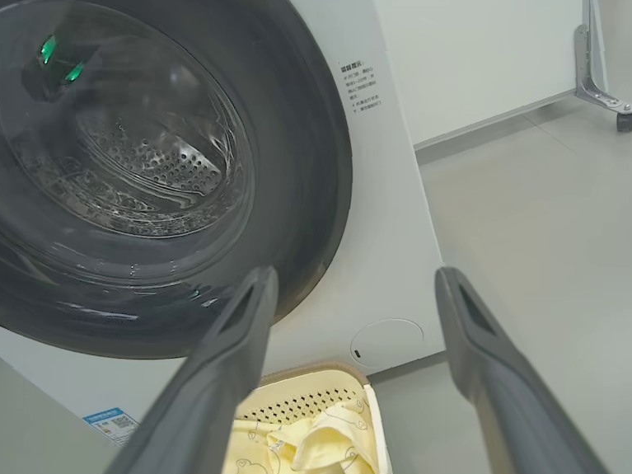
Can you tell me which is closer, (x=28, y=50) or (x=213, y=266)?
(x=28, y=50)

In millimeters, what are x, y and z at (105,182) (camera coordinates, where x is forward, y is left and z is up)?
(483, 241, 62)

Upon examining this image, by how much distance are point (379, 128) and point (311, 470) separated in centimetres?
39.8

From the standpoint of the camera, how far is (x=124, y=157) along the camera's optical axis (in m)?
0.468

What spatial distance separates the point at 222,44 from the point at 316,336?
374 millimetres

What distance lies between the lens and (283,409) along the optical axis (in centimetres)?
56.0

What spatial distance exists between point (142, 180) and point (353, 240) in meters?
0.252

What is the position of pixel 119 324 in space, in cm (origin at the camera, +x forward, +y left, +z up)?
(48.9, 23.5, -10.4)

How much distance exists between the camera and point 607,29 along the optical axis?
155.7 cm

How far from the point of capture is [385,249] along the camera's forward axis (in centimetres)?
49.9

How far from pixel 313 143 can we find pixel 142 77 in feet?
0.587

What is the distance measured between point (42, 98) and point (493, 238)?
77.6 centimetres

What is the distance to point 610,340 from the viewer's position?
0.562 meters

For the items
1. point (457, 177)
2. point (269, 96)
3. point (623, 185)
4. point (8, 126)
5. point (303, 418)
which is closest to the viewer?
point (269, 96)

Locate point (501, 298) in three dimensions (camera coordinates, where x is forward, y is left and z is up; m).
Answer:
(0.698, -0.328, -0.108)

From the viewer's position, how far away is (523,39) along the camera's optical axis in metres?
1.002

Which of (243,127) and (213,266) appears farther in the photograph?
(213,266)

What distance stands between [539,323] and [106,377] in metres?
0.664

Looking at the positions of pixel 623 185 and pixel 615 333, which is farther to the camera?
pixel 623 185

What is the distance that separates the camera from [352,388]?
1.680 ft

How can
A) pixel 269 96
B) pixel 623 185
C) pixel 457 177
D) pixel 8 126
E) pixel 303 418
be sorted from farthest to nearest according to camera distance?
pixel 457 177 > pixel 623 185 > pixel 303 418 > pixel 8 126 > pixel 269 96

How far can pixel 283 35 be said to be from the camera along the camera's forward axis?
13.24 inches

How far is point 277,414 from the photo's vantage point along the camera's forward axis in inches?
22.17
